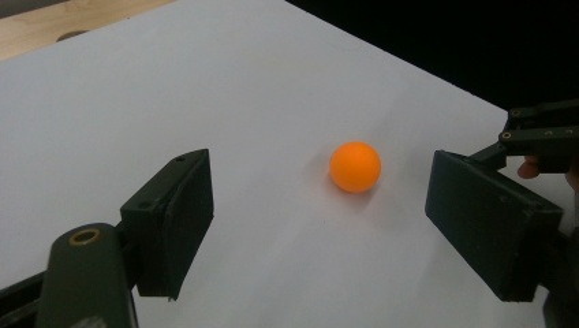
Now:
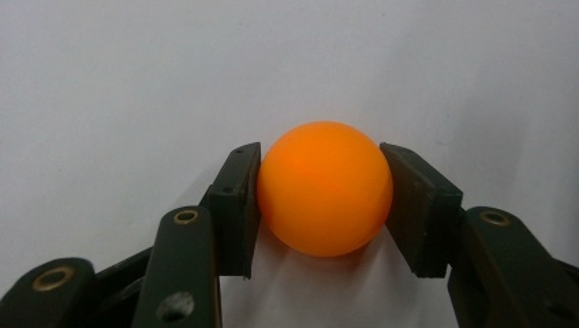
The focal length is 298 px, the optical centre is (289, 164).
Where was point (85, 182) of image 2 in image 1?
[248, 153]
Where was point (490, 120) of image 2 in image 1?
[425, 159]
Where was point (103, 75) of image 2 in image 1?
[247, 107]
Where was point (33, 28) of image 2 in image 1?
[210, 78]
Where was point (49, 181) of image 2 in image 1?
[232, 149]
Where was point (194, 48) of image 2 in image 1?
[289, 102]
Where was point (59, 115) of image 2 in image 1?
[231, 122]
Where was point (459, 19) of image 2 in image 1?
[418, 110]
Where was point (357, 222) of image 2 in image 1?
[368, 176]
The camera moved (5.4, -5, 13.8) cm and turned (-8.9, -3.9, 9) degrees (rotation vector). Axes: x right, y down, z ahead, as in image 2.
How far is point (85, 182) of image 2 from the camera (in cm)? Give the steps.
In image 1: (248, 153)
Lens distortion: small
With the camera's turn undone = (248, 153) rotated by (8.9, 3.9, -9) degrees = (263, 112)
Disparity in x = 263 - 85 = 178 px
Pixels from centre = 263 - 289 = -26 px
Depth = (focal length * move right - pixels from centre * move ahead) / disparity = (298 * 5.4 - (-26) * 13.8) / 178 = (1609.2 - (-358.8)) / 178 = 1968 / 178 = 11.1 cm
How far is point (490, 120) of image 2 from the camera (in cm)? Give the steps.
In image 1: (425, 159)
Lens distortion: small
With the camera's turn undone = (425, 159) rotated by (8.9, 3.9, -9) degrees = (447, 87)
Disparity in x = 447 - 490 = -43 px
Pixels from centre = 447 - 289 = 158 px
Depth = (focal length * move right - pixels from centre * move ahead) / disparity = (298 * 5.4 - 158 * 13.8) / (-43) = (1609.2 - 2180.4) / (-43) = -571.2 / (-43) = 13.3 cm
